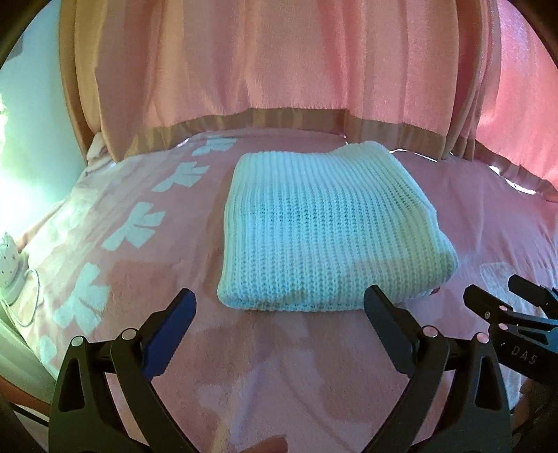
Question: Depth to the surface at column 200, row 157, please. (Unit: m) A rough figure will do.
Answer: Roughly 0.42 m from the viewpoint.

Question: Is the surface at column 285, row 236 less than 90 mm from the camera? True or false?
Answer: false

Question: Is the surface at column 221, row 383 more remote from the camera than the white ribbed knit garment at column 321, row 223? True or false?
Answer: false

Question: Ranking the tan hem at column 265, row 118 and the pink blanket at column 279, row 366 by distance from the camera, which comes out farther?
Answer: The tan hem is farther.

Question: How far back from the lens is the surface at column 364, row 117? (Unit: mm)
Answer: It's about 379 mm away.

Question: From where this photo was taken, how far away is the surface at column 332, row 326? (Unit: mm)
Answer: Looks like 166 mm.

